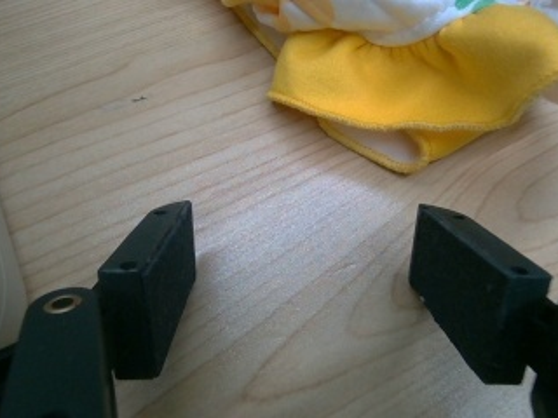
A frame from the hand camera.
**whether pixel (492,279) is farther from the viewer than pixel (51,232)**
No.

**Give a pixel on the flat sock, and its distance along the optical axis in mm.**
I don't see any flat sock in this image.

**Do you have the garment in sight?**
Yes.

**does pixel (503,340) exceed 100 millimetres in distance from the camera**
No.

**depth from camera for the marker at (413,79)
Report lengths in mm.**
The camera can't see the marker from here.

